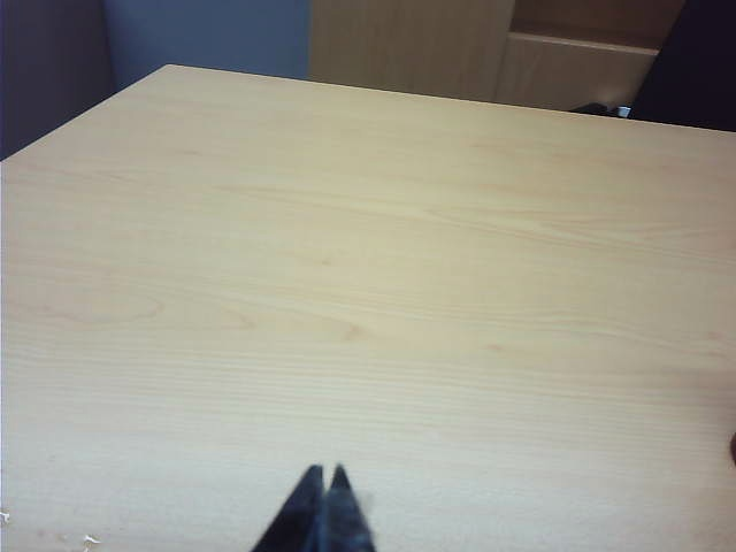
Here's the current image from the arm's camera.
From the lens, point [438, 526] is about 24.1 centimeters away.
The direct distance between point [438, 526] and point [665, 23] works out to 196.0 centimeters.
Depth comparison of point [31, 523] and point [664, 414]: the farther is point [664, 414].
